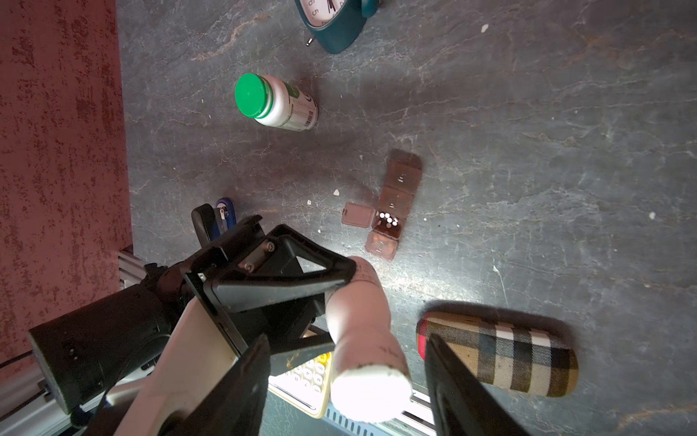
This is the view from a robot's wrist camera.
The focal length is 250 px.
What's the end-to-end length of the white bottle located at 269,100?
Around 0.107 meters long.
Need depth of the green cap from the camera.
It's 0.252 meters away.
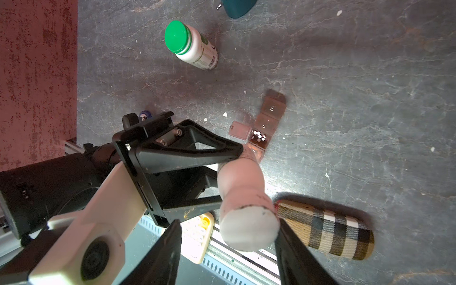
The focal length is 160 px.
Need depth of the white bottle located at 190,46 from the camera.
It's 0.247 meters away.
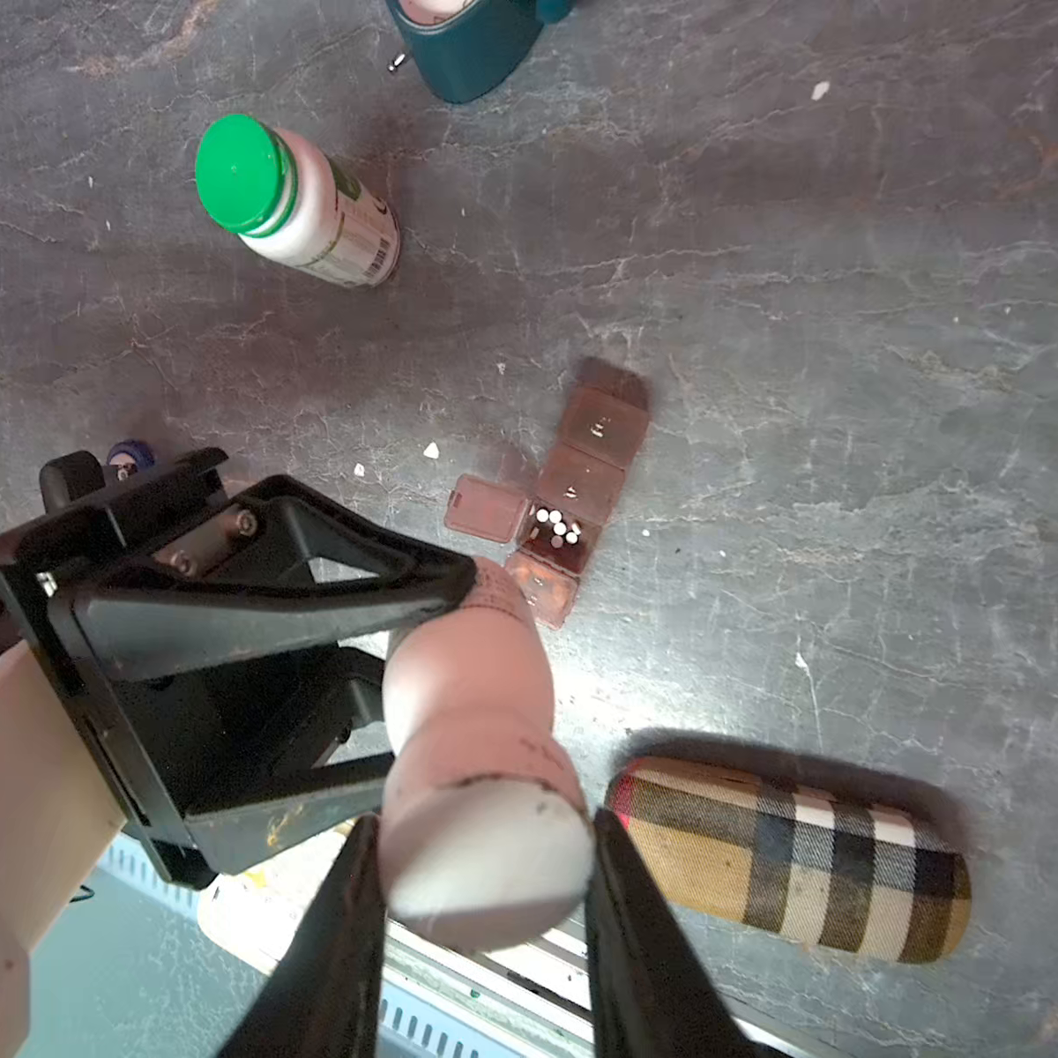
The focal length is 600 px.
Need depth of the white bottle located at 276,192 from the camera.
It's 0.236 meters away.
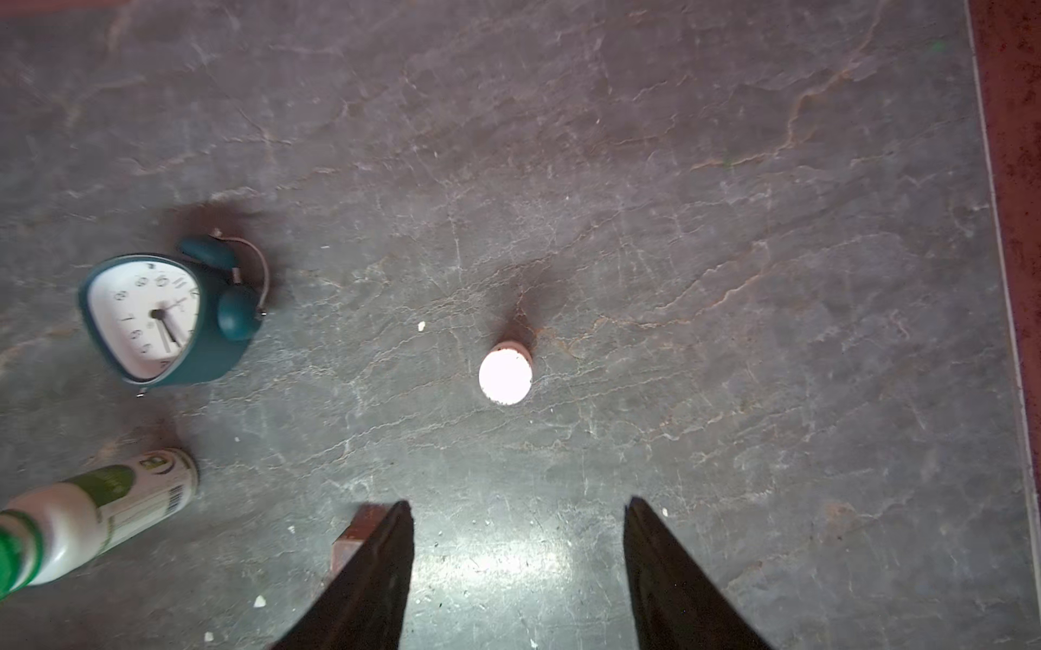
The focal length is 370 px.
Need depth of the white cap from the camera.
It's 0.216 meters away.
